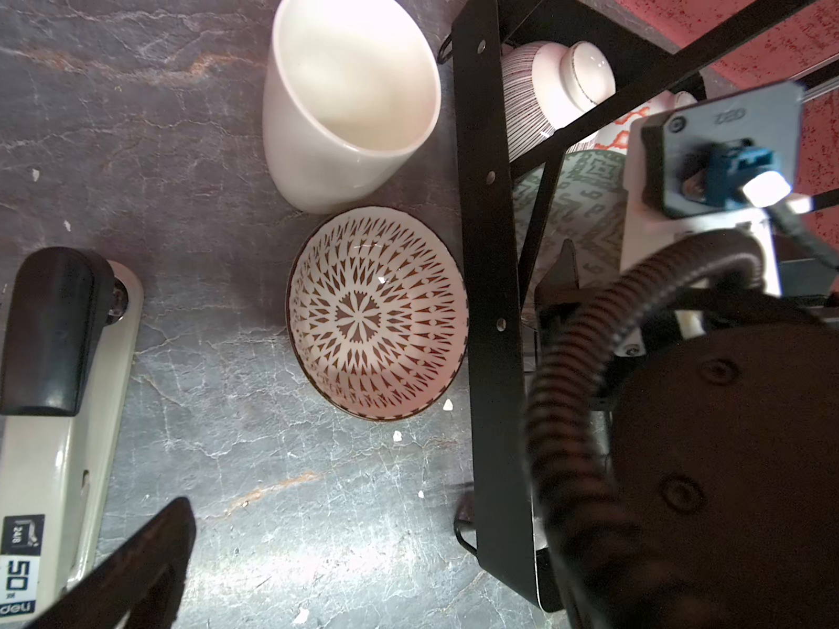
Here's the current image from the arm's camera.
If the gripper travels 40 cm the way it's pointing, do its fingertips pass the point level with the dish rack near <485, 164>? Reply YES or NO. YES
Do your fingertips sit right of the dish rack near <485, 164>? Reply YES or NO. NO
Is the lateral offset of the brown-patterned bowl near <377, 321> from the gripper's approach axis at most 4 cm? Reply YES or NO. YES
For the gripper to move toward the dish rack near <485, 164>, is the correct image-space direction up or down? Up
